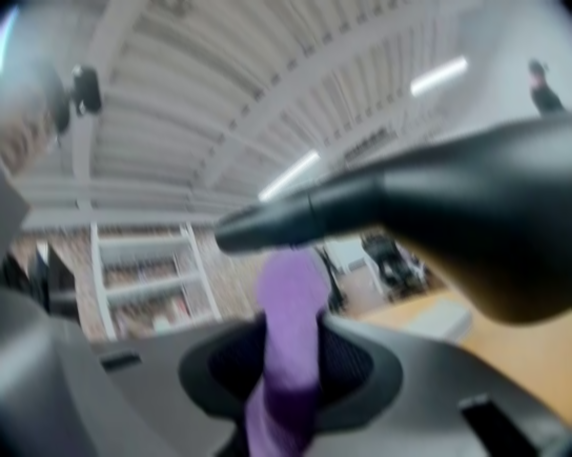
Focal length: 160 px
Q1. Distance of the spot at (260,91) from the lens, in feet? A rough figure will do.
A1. approx. 5 feet

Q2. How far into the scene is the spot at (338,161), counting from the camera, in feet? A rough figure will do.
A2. approx. 11 feet

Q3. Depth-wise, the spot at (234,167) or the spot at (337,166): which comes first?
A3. the spot at (234,167)

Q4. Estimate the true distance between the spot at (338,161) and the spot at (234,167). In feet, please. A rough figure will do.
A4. approx. 8 feet

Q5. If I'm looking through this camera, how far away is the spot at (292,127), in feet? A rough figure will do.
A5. approx. 7 feet

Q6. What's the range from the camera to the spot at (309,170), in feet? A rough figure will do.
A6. approx. 11 feet

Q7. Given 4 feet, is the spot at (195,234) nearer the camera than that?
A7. nope

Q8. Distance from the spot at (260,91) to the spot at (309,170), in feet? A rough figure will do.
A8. approx. 7 feet

